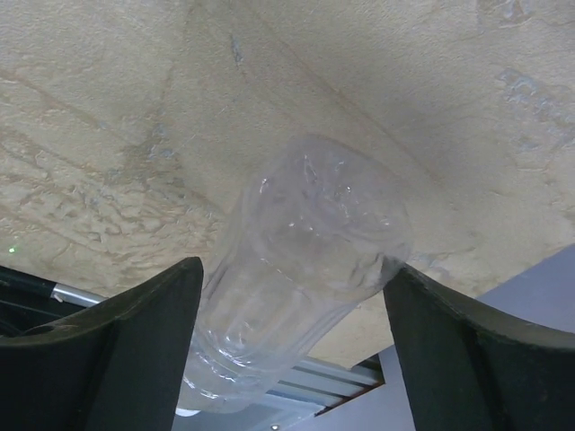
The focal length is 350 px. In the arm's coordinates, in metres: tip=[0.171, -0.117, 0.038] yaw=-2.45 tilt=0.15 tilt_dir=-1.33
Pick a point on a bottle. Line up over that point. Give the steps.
Bottle: pixel (316, 238)
Where the gripper would land: (289, 239)
Error right in the image ≈ 0.012 m
Error up in the image ≈ 0.000 m
Image right, in the arm's axes = (cos(yaw), sin(yaw)) = (cos(-2.45), sin(-2.45)) = (-0.770, -0.638)
Image up, in the arm's axes = (-sin(yaw), cos(yaw)) = (0.638, -0.770)
Move = error right × image right + error up × image up = 0.012 × (-0.770, -0.638) + 0.000 × (0.638, -0.770) = (-0.009, -0.008) m
Goal = tip + move = (0.171, -0.117) + (-0.009, -0.008) = (0.162, -0.125) m
Distance to move = √((-0.009)² + (-0.008)²) = 0.012 m
Lined up before the move (within 0.02 m)? 0.012 < 0.02, so yes
